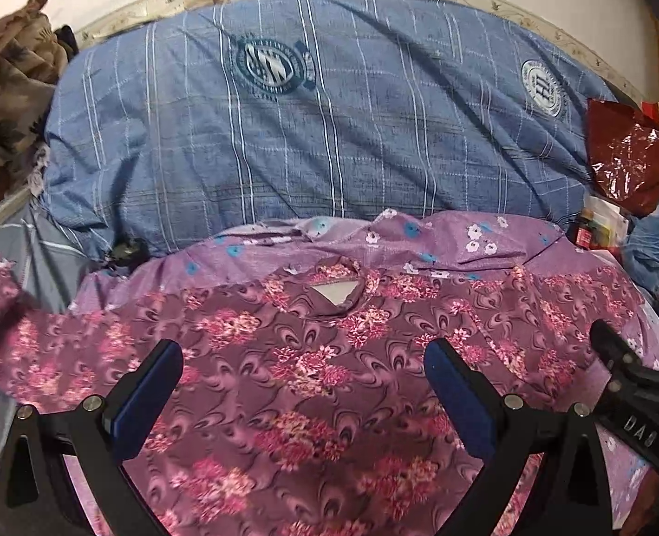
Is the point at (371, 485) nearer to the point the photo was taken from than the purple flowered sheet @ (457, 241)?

yes

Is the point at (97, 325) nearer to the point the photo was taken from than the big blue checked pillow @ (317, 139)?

yes

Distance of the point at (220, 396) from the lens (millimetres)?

228 mm

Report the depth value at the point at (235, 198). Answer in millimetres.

408 mm

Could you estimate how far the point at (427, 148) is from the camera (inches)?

16.0 in

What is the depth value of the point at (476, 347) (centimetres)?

26.9 cm

